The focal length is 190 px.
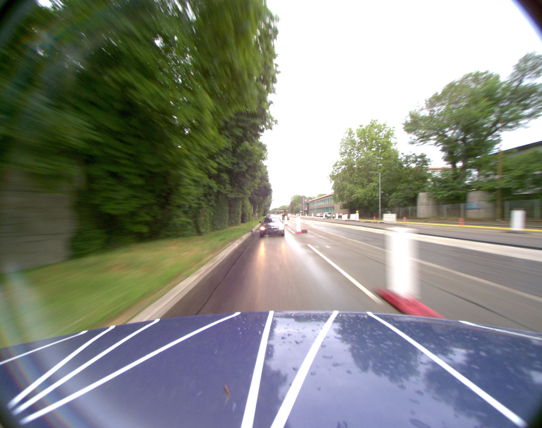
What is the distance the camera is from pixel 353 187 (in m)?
49.1

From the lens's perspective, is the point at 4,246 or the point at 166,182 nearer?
the point at 4,246

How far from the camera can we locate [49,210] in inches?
266

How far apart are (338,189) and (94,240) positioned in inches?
2381

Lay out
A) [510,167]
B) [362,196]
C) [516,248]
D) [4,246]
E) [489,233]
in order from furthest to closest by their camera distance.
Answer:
[362,196] → [510,167] → [489,233] → [516,248] → [4,246]

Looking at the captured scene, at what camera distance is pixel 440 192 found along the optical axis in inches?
1182

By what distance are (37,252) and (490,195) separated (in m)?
40.5

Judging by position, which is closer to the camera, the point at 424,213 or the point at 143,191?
the point at 143,191

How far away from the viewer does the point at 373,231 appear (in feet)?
55.2

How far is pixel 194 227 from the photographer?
42.9 ft

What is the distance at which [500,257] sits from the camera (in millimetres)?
6667

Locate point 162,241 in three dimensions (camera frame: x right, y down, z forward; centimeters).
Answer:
(-676, 156, 1181)

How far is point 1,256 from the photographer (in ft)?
19.9

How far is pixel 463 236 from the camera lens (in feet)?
35.9

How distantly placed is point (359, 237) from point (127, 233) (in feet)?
43.4

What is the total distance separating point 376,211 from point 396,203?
1941 cm

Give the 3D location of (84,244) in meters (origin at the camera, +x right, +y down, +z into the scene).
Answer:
(-6.94, 1.04, 7.05)

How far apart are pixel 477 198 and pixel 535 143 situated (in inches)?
425

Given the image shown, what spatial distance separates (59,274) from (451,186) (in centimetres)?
3950

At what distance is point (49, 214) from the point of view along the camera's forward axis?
675 cm

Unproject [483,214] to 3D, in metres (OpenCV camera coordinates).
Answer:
(27.62, -0.17, 24.90)

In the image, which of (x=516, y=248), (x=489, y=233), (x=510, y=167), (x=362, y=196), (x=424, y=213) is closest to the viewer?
(x=516, y=248)

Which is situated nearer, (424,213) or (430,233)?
(430,233)
